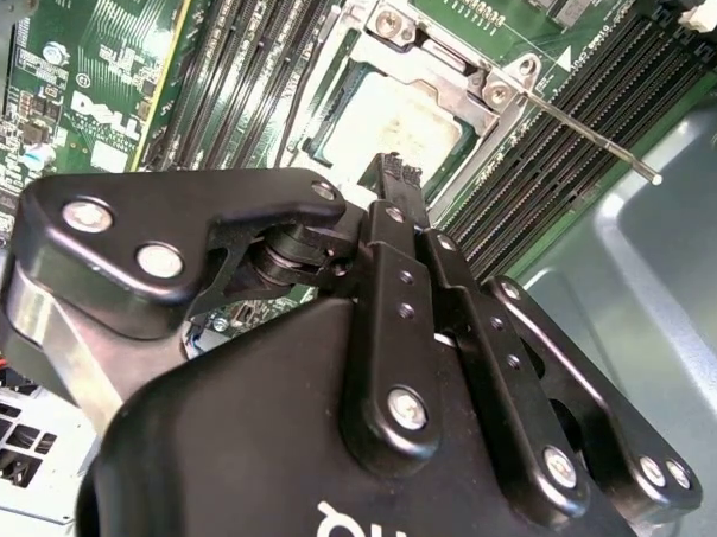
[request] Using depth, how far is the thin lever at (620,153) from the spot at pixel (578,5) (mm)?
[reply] Around 61 mm.
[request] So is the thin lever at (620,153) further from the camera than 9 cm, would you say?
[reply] Yep.
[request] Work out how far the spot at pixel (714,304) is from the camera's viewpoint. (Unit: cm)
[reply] Around 14.6 cm.
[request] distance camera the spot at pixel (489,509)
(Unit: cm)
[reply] Around 6.9 cm.
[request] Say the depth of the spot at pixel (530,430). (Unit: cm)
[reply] Around 7.6 cm.
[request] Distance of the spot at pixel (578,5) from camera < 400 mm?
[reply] Yep.
